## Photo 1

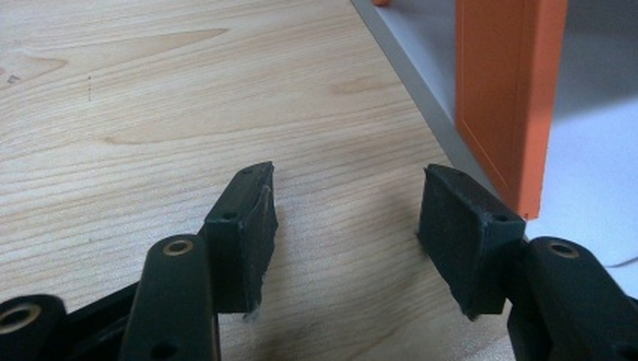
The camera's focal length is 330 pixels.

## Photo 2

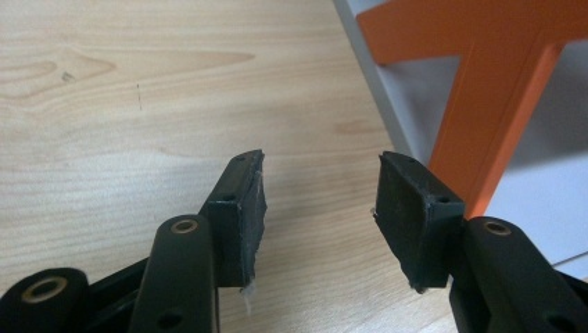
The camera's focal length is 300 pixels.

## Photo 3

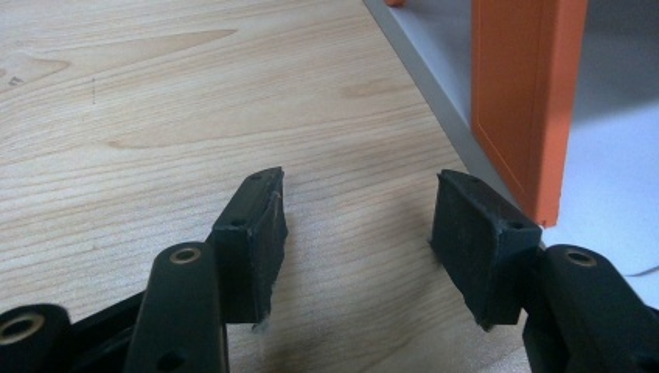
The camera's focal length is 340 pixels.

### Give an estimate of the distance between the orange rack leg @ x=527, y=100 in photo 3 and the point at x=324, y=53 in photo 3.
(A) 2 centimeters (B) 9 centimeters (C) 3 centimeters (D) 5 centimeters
(B)

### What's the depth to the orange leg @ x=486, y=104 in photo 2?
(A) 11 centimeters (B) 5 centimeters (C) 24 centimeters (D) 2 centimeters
(A)

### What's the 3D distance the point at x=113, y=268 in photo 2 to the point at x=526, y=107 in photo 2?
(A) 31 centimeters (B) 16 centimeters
(B)

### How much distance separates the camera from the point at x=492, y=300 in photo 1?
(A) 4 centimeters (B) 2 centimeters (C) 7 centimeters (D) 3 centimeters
(C)

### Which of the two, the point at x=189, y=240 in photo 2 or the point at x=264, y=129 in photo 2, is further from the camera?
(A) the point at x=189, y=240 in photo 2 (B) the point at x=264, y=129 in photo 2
(B)

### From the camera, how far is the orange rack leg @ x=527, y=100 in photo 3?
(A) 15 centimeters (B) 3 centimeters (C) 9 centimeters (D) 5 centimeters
(C)

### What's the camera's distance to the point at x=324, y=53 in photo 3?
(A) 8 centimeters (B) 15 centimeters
(B)

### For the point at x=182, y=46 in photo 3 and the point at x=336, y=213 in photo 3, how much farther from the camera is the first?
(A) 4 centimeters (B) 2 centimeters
(A)

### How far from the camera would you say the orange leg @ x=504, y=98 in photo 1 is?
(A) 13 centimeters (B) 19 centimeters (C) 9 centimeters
(C)

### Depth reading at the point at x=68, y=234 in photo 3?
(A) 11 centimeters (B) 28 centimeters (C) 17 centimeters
(A)

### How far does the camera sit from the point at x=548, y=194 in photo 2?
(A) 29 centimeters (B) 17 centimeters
(B)

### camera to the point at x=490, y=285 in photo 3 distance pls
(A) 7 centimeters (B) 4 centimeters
(A)

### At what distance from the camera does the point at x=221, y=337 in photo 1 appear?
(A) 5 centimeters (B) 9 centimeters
(B)

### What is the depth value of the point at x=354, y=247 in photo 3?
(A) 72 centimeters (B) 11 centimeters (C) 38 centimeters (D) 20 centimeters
(B)

